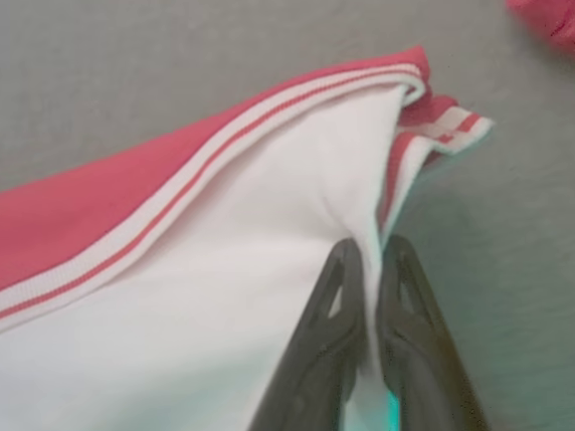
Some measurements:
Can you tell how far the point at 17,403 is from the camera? 14.6 centimeters
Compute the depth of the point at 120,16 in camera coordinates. 25.6 centimeters
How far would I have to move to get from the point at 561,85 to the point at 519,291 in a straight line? 8.7 centimeters
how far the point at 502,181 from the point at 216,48 13.8 centimeters
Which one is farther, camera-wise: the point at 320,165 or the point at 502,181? the point at 502,181
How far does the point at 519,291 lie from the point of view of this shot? 15.1 centimeters
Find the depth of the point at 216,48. 22.9 centimeters
